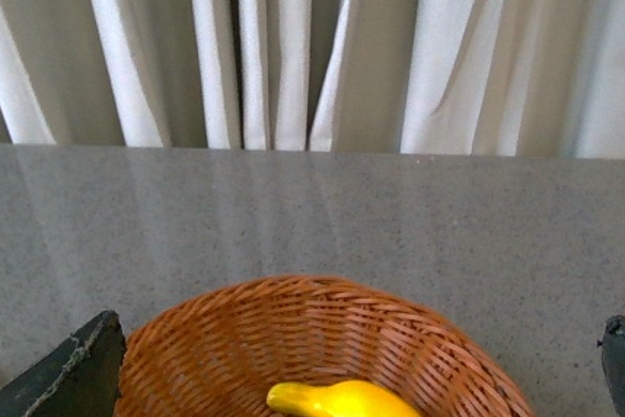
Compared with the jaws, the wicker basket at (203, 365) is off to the left.
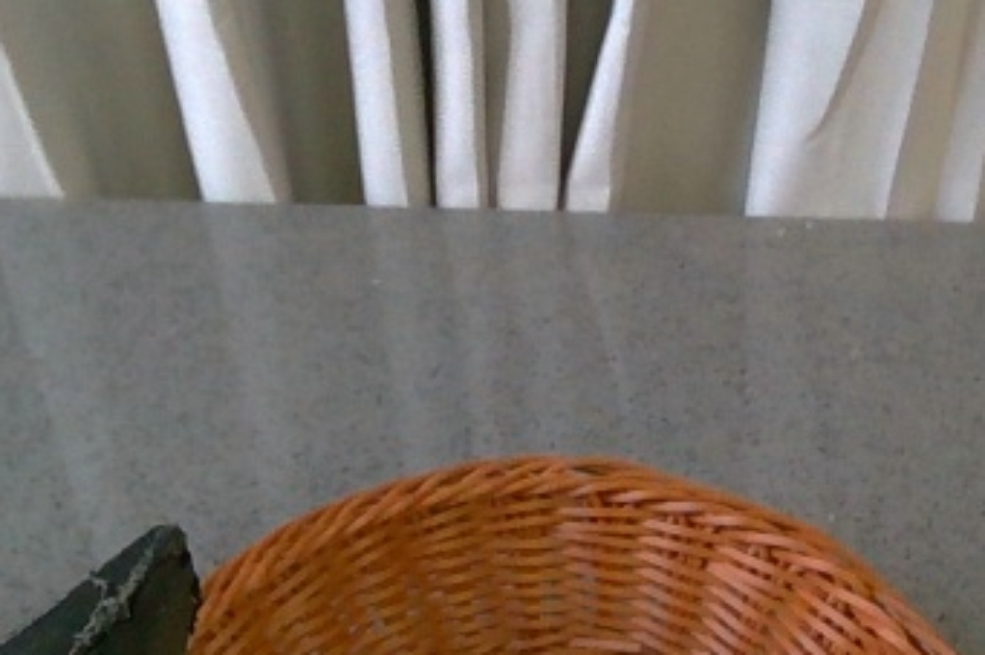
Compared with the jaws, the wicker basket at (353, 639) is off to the left.
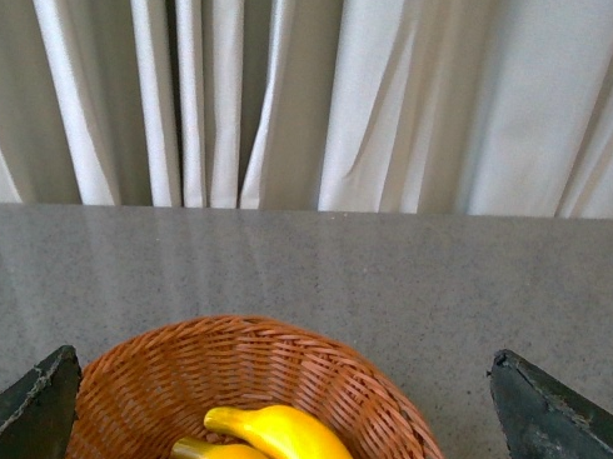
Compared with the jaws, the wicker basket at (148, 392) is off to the left.
